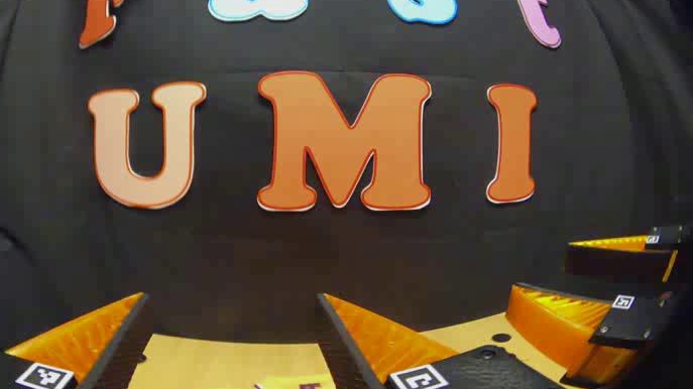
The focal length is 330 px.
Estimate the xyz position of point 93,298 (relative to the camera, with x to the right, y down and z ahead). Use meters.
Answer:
(-0.559, 0.310, 0.552)

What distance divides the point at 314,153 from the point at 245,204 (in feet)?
0.55

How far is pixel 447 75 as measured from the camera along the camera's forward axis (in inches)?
23.38

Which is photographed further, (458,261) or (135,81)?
(458,261)

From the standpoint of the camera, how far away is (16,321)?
17.64 inches

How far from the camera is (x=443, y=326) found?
0.71 meters

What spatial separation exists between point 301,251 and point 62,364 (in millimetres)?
571

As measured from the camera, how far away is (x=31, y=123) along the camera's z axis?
1.475 ft

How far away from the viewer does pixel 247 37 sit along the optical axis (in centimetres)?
52.7

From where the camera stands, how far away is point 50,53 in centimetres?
43.8

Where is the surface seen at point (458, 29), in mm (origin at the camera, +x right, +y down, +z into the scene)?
(271, -370, 580)

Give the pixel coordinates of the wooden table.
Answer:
(204,361)

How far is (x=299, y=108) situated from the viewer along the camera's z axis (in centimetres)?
55.4

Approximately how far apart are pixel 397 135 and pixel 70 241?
2.458 feet

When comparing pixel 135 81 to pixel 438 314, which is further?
pixel 438 314

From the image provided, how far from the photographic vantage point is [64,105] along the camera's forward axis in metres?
0.48

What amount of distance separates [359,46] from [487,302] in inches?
28.04
